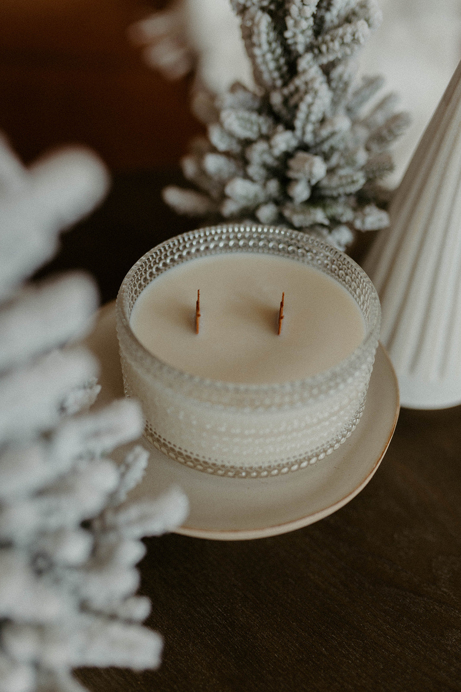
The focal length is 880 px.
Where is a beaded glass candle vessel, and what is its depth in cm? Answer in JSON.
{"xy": [243, 405], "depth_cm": 35.6}
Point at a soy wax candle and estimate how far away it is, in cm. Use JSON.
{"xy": [243, 348], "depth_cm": 40.3}
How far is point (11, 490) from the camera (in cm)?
27.7
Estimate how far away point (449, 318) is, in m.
0.459
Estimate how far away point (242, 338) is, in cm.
40.8
